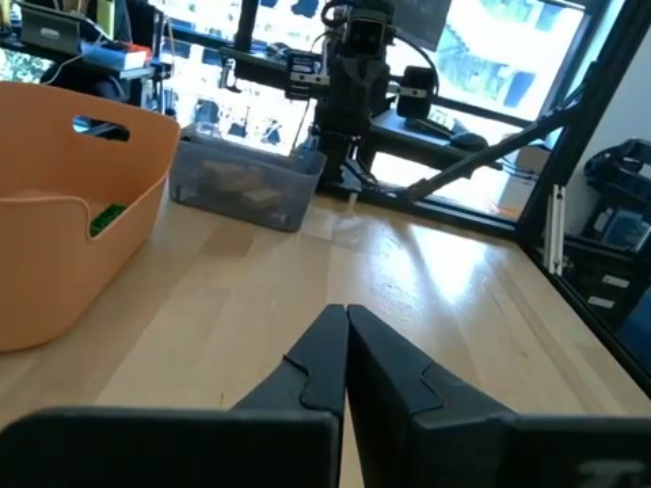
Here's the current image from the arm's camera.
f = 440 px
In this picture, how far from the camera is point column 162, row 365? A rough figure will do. 31 cm or so.
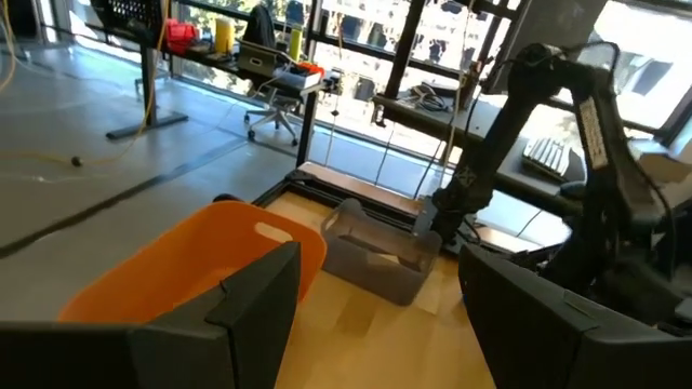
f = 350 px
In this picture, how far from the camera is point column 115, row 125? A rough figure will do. 283 cm or so.
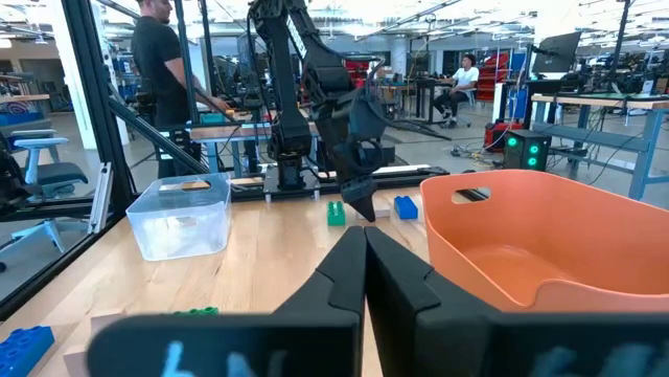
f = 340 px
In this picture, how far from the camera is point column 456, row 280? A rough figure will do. 37 cm or so.
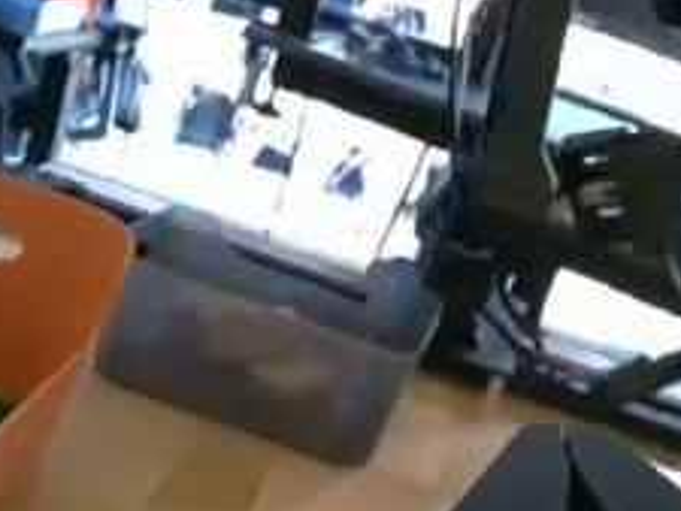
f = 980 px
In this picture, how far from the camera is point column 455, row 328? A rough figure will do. 77 cm or so.
